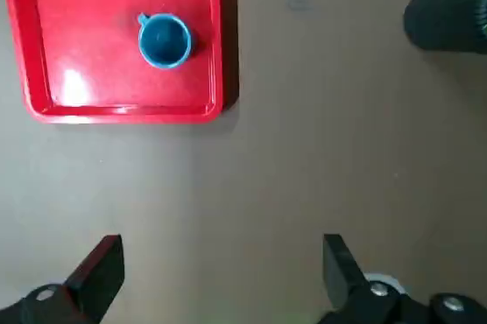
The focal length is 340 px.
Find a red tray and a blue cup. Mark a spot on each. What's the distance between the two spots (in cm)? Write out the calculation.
Red tray: pixel (77, 1), depth ~ 54.1 cm
Blue cup: pixel (165, 36), depth ~ 53.4 cm
Offset across the image ~ 15.5 cm
Depth offset = 54.1 - 53.4 = 0.7 cm
Distance = sqrt(offset across the image**2 + depth offset**2) = sqrt(15.5**2 + 0.7**2) = 15.5 cm
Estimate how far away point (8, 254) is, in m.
0.659
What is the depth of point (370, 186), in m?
0.579
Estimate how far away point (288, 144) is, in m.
0.573
